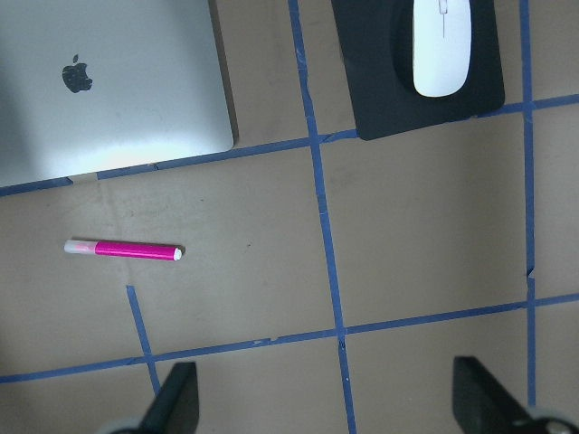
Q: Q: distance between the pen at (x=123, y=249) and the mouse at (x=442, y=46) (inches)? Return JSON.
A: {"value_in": 16.4}
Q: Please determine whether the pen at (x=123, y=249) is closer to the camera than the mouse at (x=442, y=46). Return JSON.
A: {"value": false}
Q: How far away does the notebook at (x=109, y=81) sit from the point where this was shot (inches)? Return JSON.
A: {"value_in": 17.7}
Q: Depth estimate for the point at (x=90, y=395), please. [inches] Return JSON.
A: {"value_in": 21.7}
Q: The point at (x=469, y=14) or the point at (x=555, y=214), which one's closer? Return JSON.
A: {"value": "point at (x=469, y=14)"}
